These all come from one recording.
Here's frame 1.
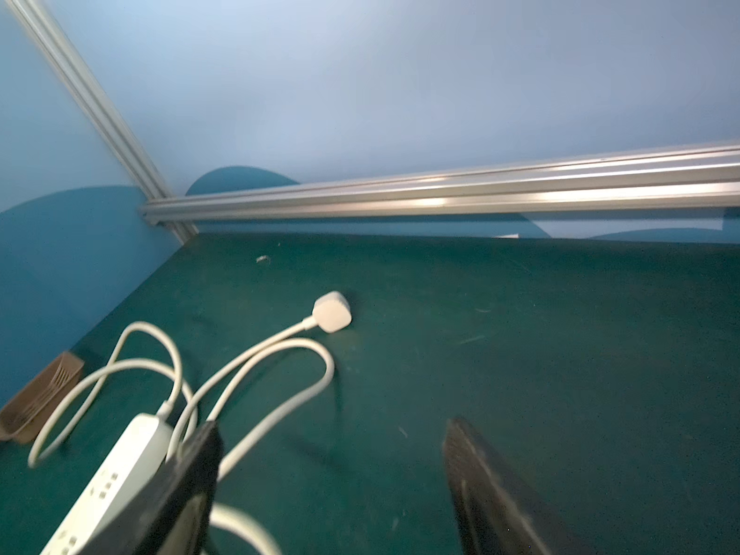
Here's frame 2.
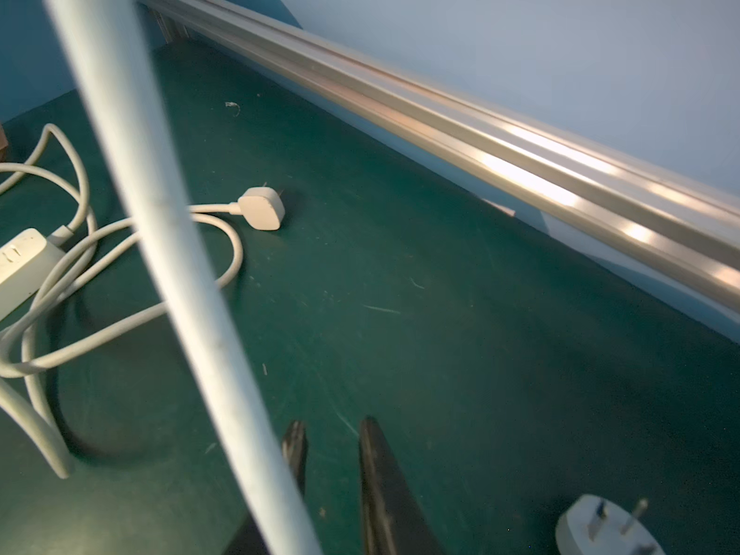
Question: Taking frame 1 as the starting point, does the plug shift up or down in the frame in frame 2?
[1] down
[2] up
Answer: 2

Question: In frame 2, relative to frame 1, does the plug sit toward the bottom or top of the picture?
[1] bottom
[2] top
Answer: 2

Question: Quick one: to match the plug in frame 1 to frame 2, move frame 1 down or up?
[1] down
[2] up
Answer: 2

